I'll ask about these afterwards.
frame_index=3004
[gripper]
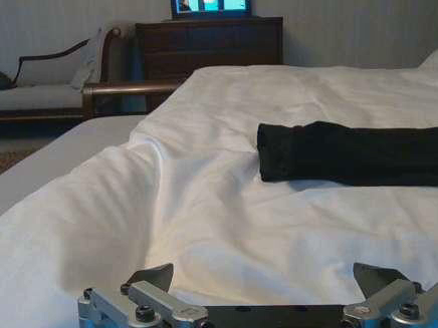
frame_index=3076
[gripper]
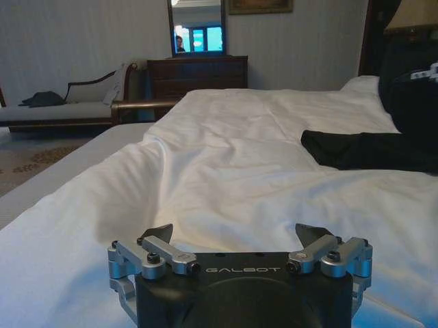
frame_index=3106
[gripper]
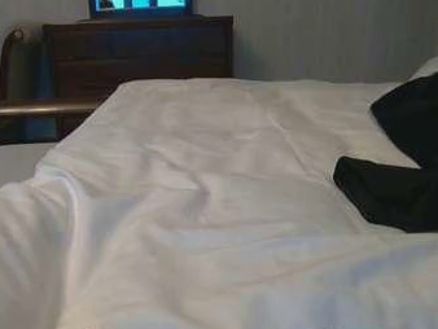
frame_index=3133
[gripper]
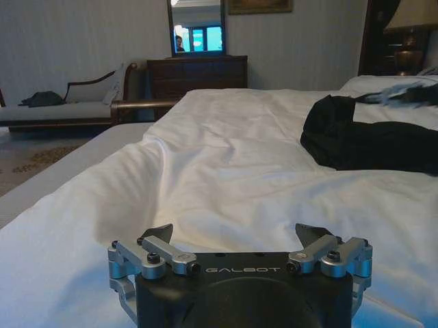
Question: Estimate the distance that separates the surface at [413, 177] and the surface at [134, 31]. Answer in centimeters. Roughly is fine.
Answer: 368 cm.

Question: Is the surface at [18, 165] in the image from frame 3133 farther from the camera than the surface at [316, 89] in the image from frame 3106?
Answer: Yes.

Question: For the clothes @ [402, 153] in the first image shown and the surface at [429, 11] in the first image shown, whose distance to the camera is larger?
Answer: The surface at [429, 11] in the first image shown.

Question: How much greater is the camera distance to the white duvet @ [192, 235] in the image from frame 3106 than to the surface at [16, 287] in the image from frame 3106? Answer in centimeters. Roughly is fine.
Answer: 10 cm.

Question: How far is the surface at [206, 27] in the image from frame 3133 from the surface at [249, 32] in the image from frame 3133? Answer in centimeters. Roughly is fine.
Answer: 54 cm.

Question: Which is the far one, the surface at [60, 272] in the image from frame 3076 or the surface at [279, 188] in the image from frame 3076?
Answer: The surface at [279, 188] in the image from frame 3076.

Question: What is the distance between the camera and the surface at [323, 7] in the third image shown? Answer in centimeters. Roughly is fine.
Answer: 371 cm.

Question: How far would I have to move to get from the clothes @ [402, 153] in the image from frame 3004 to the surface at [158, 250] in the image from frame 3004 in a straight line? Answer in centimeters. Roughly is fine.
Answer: 33 cm.

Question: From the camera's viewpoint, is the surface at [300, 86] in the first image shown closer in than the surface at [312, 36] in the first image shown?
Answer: Yes.

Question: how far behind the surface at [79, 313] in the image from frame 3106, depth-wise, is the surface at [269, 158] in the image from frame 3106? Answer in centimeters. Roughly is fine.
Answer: 36 cm.

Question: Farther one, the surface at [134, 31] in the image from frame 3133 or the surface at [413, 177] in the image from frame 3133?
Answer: The surface at [134, 31] in the image from frame 3133.

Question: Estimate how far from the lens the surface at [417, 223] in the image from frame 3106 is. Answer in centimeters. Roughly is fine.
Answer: 47 cm.

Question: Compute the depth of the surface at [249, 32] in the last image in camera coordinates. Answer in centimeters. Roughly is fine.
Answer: 340 cm.

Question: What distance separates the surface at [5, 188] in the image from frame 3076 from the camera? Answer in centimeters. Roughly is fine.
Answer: 200 cm.

